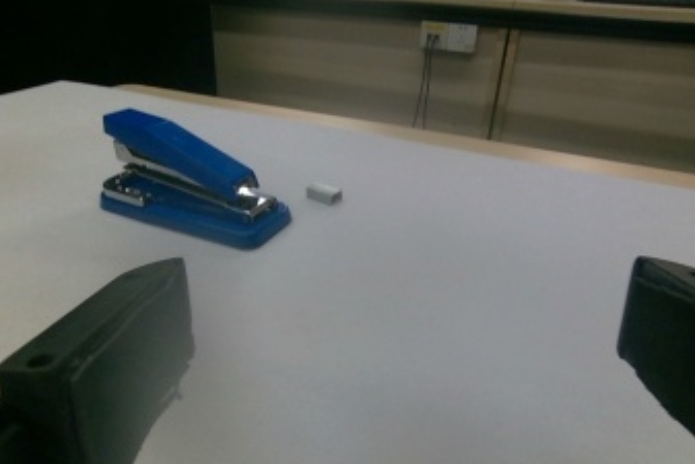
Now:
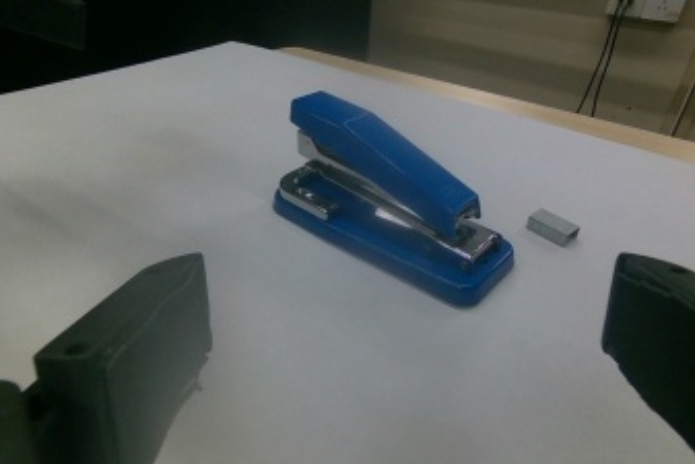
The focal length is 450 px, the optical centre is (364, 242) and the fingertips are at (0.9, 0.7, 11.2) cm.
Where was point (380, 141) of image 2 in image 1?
[176, 139]
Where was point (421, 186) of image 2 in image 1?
[207, 167]
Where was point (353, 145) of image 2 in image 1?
[154, 143]
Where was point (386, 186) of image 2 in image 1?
[182, 171]
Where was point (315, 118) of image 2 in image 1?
[124, 128]
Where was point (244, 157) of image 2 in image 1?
[73, 173]
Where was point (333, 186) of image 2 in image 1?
[147, 180]
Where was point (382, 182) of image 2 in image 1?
[179, 168]
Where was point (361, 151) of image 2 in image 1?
[161, 147]
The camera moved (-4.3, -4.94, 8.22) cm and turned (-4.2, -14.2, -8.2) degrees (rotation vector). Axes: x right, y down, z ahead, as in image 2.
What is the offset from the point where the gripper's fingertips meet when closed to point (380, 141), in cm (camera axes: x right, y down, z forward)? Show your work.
Same point in image 1: (176, 139)
Lens distortion: small
With the camera's turn undone = (176, 139) rotated by (4.2, 14.2, 8.2) degrees = (312, 94)
Shift in x = 312 - 380 = -68 px
Pixels from centre = 312 - 364 = -52 px
Depth = (focal length * move right - pixels from centre * move ahead) / shift = (450 * (-4.3) - (-52) * 8.22) / (-68) = (-1935 - (-427.44)) / (-68) = -1507.56 / (-68) = 22.2 cm
Right of the camera = (x - centre x) * depth / focal length = (380 - 364) * 22.2 / 450 = 0.8 cm
Down from the camera = (y - centre y) * depth / focal length = (141 - 242) * 22.2 / 450 = -5.0 cm
From the fingertips = (right, down, depth) - fingertips = (0.8, -5.0, 22.2) - (0.9, 0.7, 11.2) = (-0.1, -5.7, 11.0) cm
Is that point where the fingertips would close? no
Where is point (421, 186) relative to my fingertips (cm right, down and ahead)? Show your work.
Same point in image 1: (207, 167)
Lens distortion: small
With the camera's turn undone = (207, 167) rotated by (4.2, 14.2, 8.2) degrees = (337, 124)
Shift in x = 337 - 421 = -84 px
Pixels from centre = 337 - 364 = -27 px
Depth = (focal length * move right - pixels from centre * move ahead) / shift = (450 * (-4.3) - (-27) * 8.22) / (-84) = (-1935 - (-221.94)) / (-84) = -1713.06 / (-84) = 20.4 cm
Right of the camera = (x - centre x) * depth / focal length = (421 - 364) * 20.4 / 450 = 2.6 cm
Down from the camera = (y - centre y) * depth / focal length = (186 - 242) * 20.4 / 450 = -2.5 cm
From the fingertips = (right, down, depth) - fingertips = (2.6, -2.5, 20.4) - (0.9, 0.7, 11.2) = (1.7, -3.2, 9.2) cm
Is that point where the fingertips would close? no
